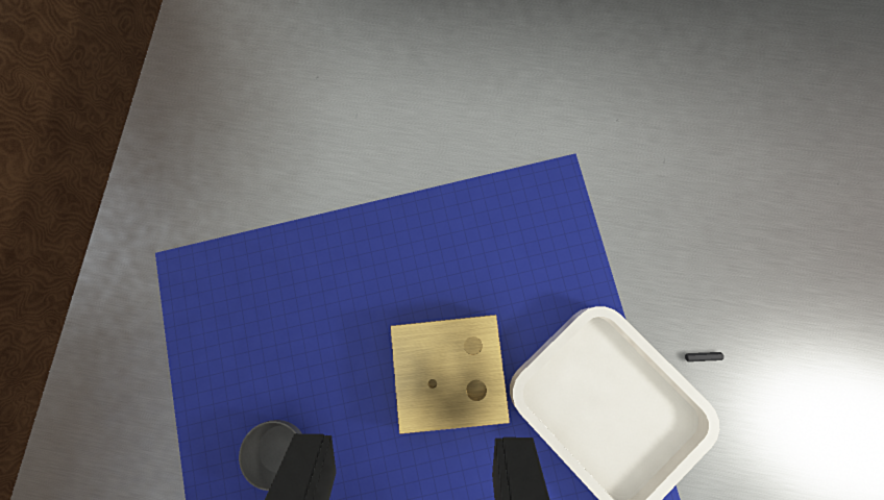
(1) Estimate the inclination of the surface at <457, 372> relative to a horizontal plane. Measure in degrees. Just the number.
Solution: 0
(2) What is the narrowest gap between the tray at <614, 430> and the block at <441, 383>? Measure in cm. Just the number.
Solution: 0.5
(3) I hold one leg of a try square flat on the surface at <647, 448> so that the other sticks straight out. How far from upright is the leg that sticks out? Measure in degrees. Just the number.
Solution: 0
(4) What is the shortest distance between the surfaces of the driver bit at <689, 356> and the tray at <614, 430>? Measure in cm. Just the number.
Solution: 1.9
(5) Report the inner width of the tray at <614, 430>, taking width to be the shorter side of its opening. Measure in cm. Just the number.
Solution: 10.4
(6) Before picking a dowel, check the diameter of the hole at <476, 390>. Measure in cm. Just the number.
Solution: 1.7
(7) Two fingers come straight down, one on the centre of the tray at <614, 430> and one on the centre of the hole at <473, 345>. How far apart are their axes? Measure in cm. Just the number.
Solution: 12.8
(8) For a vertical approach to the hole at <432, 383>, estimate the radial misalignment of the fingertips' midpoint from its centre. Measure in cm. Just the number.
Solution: 1.3
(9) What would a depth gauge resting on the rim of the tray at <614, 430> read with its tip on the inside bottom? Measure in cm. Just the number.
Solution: 1.7
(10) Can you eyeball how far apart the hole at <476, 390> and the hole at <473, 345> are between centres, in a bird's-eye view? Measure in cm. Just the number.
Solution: 3.7
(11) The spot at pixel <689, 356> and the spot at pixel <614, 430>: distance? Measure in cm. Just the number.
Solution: 9.4
